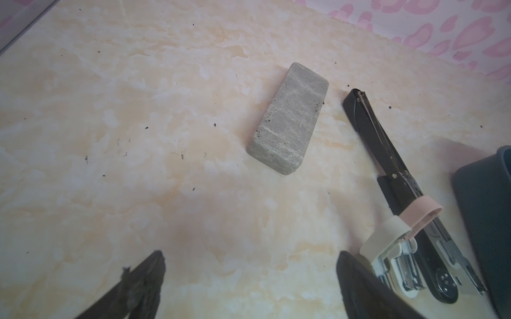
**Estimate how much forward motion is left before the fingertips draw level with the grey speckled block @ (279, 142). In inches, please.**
5.3

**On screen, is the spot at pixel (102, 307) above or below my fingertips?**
below

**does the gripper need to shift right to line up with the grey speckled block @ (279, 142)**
yes

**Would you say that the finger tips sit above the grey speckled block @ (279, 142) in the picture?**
no

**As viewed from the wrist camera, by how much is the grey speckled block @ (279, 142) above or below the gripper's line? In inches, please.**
up by 0.4

